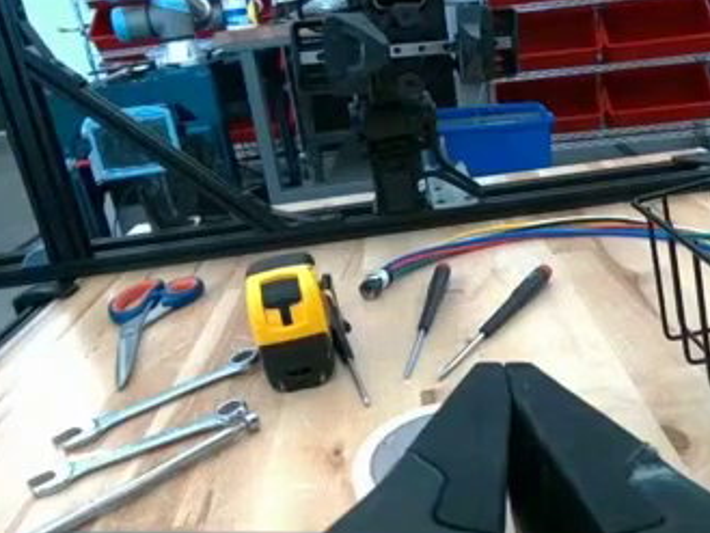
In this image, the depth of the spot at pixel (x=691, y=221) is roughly 0.6 metres.
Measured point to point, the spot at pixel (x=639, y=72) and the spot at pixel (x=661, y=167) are 3.1 metres apart.
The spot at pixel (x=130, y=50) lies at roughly 2.7 metres from the camera.
